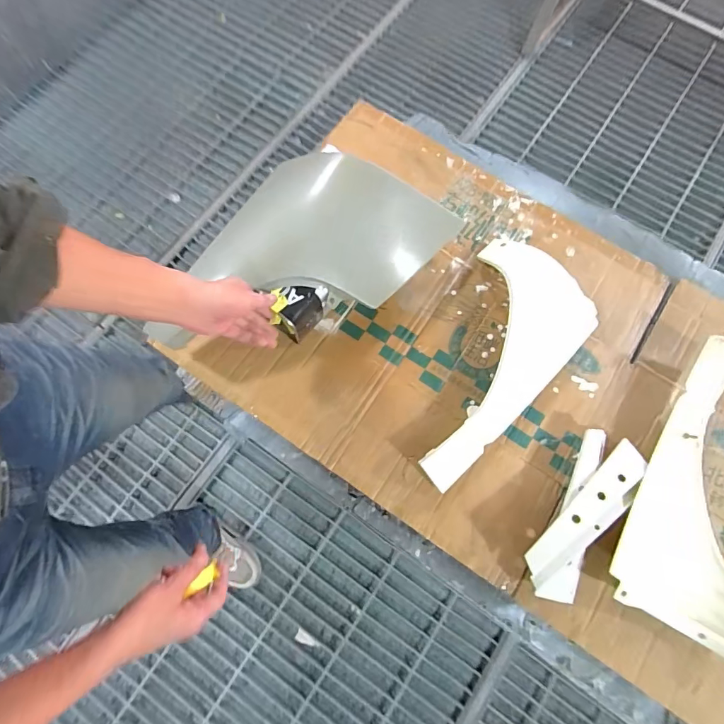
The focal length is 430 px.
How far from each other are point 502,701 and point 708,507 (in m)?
0.785

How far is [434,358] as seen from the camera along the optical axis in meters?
0.694

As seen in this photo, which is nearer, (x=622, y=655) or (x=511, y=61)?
(x=622, y=655)

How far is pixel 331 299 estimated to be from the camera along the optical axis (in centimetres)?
62.4

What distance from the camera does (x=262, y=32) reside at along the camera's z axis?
68.40 inches

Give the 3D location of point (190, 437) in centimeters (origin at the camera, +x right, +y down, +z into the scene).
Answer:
(-50.0, 22.0, 124.5)

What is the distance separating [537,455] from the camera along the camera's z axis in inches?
25.41

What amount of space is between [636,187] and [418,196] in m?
1.288

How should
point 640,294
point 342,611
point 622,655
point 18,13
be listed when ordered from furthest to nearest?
1. point 18,13
2. point 342,611
3. point 640,294
4. point 622,655

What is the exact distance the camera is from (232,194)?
4.822ft

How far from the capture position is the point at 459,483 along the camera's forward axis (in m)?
0.636

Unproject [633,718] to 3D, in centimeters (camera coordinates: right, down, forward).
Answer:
(35.2, 46.1, 55.2)

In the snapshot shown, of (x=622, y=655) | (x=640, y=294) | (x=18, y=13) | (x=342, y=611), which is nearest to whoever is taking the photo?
(x=622, y=655)

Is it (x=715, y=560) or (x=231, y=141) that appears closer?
(x=715, y=560)

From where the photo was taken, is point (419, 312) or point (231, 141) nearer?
point (419, 312)

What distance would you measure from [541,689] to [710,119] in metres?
1.897

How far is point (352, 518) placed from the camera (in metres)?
1.186

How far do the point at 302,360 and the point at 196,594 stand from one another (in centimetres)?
34.3

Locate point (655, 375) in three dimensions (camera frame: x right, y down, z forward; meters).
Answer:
(0.466, 0.022, 0.678)

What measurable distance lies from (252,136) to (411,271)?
1.255m

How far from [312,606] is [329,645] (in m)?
0.101

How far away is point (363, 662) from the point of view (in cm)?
108.5

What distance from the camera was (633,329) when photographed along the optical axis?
702 mm
